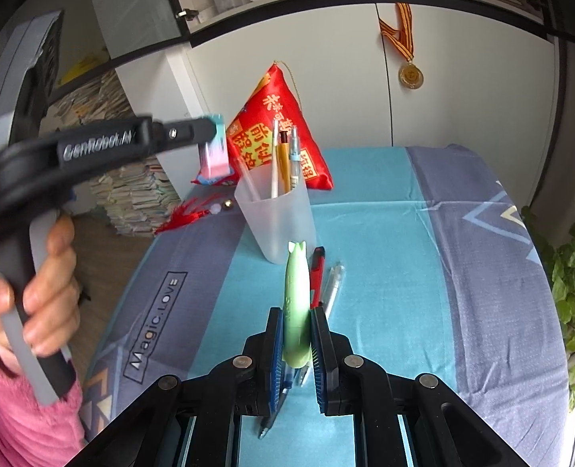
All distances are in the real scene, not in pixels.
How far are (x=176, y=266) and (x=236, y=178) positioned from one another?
0.156 m

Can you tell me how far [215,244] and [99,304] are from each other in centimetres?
128.4

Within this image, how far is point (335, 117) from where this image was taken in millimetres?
596

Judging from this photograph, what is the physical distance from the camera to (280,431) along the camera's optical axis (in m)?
0.153

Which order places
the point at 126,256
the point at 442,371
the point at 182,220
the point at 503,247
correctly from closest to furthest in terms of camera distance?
the point at 442,371, the point at 503,247, the point at 182,220, the point at 126,256

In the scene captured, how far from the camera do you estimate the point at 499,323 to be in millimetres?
158

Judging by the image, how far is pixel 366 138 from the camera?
61.5cm

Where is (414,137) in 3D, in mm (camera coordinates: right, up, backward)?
(338, 266, -566)

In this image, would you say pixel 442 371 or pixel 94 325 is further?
pixel 94 325

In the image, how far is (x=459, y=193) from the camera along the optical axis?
286 mm

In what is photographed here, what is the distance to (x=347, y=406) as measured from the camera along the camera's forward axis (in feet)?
0.203

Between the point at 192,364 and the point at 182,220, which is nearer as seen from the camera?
the point at 192,364

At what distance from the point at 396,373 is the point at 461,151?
42.0 cm

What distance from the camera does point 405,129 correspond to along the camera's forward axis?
55.9cm

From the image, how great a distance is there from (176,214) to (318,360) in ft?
1.342

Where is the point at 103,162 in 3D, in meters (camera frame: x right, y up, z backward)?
(-0.069, 0.028, -0.070)

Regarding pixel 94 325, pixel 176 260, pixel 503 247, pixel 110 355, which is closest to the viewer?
pixel 503 247

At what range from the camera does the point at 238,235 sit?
0.336 metres

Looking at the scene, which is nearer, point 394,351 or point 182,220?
point 394,351

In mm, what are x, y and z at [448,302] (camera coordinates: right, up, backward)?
(155, -64, -193)

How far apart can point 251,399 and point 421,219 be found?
11.19 inches

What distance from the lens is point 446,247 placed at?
0.237m

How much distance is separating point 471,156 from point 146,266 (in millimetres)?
595
